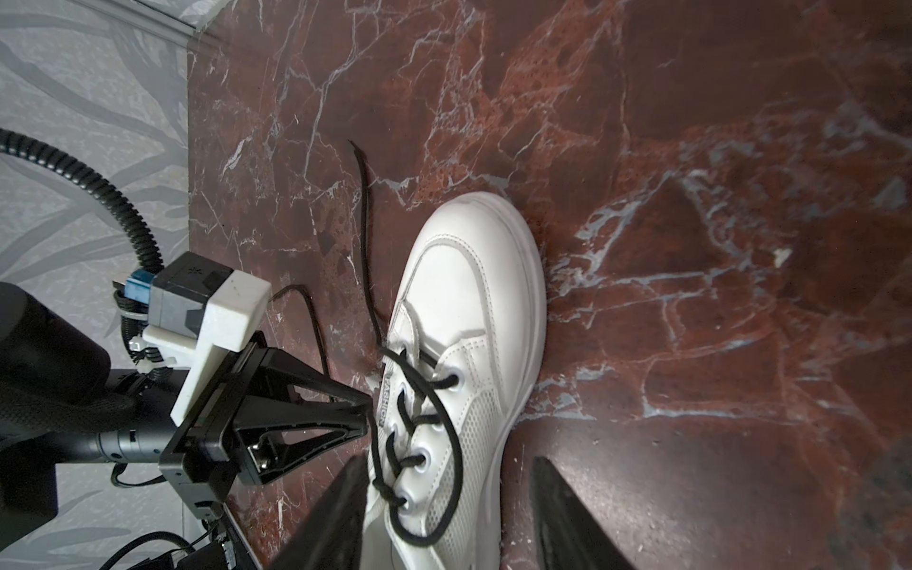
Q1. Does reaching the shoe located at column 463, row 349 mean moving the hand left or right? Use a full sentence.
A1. Measured against the claw, the shoe located at column 463, row 349 lies right.

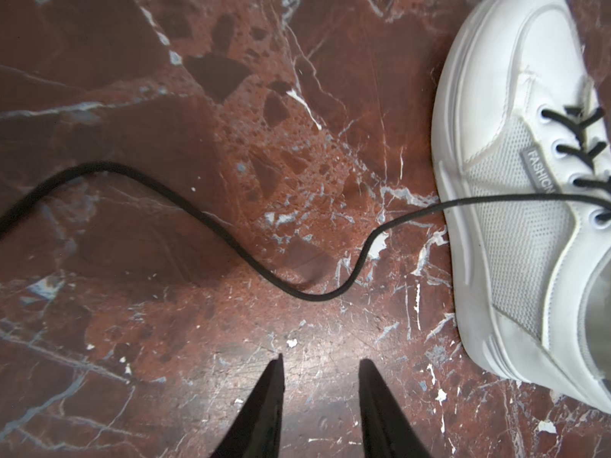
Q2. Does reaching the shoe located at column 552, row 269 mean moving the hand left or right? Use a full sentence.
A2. Measured against the claw, the shoe located at column 552, row 269 lies right.

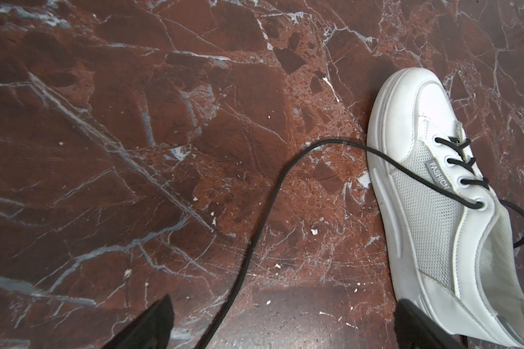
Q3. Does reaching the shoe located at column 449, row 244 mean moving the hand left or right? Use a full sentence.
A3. Measured against the claw, the shoe located at column 449, row 244 lies right.

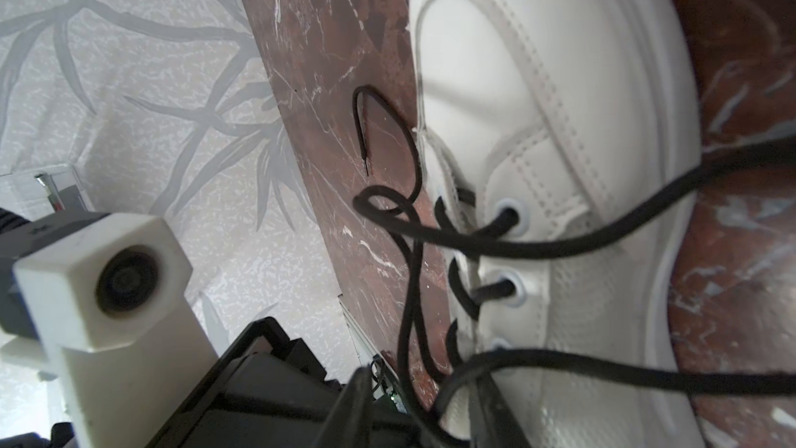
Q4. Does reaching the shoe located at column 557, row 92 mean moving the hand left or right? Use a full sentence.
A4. Measured against the claw, the shoe located at column 557, row 92 lies right.

